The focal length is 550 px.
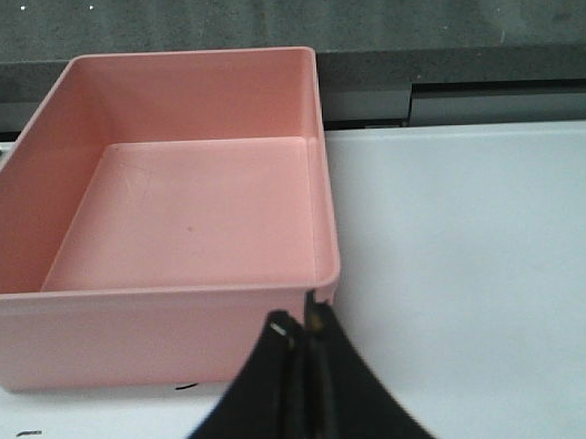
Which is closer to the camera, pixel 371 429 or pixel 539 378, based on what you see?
pixel 371 429

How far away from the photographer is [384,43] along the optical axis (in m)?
0.552

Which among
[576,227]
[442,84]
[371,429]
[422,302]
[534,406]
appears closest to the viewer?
[371,429]

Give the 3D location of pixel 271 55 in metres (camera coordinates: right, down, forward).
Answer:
(-0.021, -0.160, 0.529)

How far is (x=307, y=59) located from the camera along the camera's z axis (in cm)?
52.8

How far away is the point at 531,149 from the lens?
0.564 metres

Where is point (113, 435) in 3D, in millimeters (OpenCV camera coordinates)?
(-111, 133, 345)

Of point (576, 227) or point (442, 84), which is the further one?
point (442, 84)

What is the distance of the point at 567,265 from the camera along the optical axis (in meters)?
0.441

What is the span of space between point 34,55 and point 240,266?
31.8 centimetres

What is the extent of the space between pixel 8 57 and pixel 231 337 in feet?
1.347

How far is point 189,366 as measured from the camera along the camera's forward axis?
1.158 ft

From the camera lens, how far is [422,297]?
42.0 centimetres

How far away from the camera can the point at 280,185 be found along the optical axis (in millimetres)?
527

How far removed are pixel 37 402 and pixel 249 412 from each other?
342mm

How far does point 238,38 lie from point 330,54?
0.342ft

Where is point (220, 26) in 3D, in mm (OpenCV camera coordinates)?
(-81, -215, 601)

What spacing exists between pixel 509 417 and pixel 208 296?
20.3 cm

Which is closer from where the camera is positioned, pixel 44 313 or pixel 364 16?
pixel 44 313

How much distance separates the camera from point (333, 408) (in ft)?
0.255

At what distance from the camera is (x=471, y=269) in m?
0.440

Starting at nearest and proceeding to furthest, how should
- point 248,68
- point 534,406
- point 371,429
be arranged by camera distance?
point 371,429
point 534,406
point 248,68

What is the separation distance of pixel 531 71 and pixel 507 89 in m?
0.035
